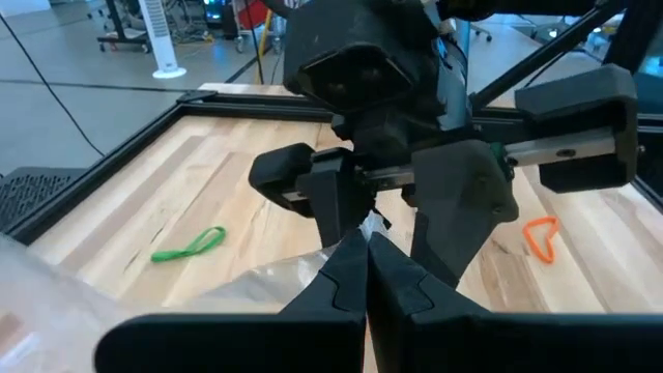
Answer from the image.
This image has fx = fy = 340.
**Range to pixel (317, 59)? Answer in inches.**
Looking through the camera, pixel (317, 59) is about 5.2 in away.

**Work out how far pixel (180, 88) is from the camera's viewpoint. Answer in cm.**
The distance from the camera to pixel (180, 88) is 289.6 cm.

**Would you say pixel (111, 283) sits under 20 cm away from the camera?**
nope

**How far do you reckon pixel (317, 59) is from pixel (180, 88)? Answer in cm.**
As the crow flies, pixel (317, 59) to pixel (180, 88) is 317.5 cm.

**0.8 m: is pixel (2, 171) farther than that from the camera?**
yep

